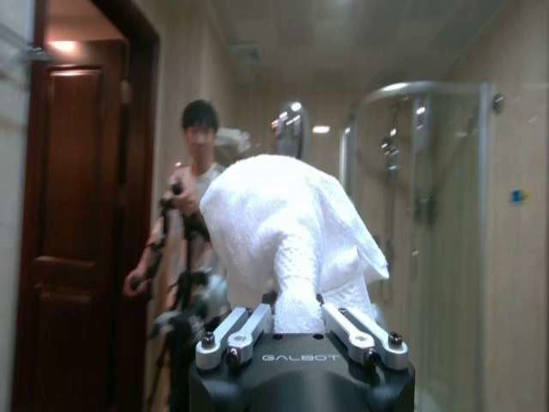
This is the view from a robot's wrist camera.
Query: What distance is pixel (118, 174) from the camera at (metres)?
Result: ~1.722 metres
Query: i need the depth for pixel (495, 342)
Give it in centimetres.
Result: ~164.6 centimetres
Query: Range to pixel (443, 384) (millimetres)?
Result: ~2239 millimetres
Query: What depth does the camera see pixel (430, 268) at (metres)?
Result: ~2.414 metres
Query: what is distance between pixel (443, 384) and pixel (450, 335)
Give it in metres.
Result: ~0.383 metres
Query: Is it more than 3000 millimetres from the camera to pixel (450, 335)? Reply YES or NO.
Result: NO
